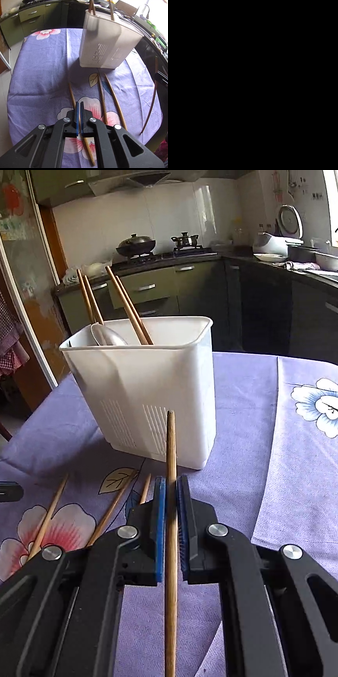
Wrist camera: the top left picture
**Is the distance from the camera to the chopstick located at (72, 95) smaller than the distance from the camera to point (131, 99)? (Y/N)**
Y.

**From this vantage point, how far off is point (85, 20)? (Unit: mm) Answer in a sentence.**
From the viewpoint of this photo, point (85, 20) is 129 mm away.

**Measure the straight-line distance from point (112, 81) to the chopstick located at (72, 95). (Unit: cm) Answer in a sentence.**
Between point (112, 81) and the chopstick located at (72, 95), the distance is 13.3 cm.

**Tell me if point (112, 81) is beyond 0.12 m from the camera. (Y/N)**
Y.

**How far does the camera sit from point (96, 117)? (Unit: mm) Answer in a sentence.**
Point (96, 117) has a depth from the camera of 182 mm.

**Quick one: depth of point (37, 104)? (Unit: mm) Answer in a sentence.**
Along the camera's viewing axis, point (37, 104) is 165 mm out.

